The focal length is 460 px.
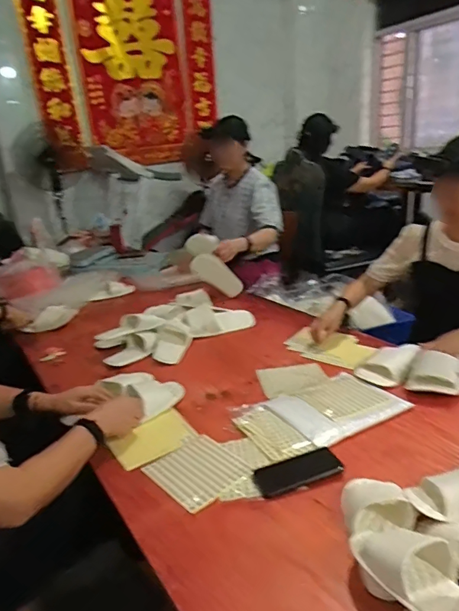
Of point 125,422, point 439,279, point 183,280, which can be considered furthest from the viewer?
point 183,280

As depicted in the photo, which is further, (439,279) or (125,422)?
(439,279)

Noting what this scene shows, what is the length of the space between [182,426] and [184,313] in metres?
0.549

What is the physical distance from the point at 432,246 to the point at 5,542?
1.284 metres

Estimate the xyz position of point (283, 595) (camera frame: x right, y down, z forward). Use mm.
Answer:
(75, 406, 644)

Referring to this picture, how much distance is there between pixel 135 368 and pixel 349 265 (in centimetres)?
146.7

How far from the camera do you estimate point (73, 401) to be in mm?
1049

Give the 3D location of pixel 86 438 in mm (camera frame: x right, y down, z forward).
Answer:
(-264, 245, 846)

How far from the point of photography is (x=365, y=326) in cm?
178.1

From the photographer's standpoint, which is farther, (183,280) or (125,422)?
(183,280)

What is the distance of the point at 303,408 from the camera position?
104.6 centimetres

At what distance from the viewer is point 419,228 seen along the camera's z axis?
1.395m

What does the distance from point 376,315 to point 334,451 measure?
3.184 feet

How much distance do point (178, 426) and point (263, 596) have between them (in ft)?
1.615

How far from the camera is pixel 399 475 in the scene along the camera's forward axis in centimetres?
83.7

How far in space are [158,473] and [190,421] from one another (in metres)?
0.215

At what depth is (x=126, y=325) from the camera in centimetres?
144.8

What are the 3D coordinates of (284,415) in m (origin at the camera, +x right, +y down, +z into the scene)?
(0.123, 0.248, 1.035)

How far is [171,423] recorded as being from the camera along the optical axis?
1.087 m

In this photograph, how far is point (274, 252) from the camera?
2427 millimetres

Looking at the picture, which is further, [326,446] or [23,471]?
[326,446]

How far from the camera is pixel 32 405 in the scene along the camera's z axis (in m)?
1.058

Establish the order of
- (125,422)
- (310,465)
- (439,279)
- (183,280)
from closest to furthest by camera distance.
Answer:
(310,465) < (125,422) < (439,279) < (183,280)
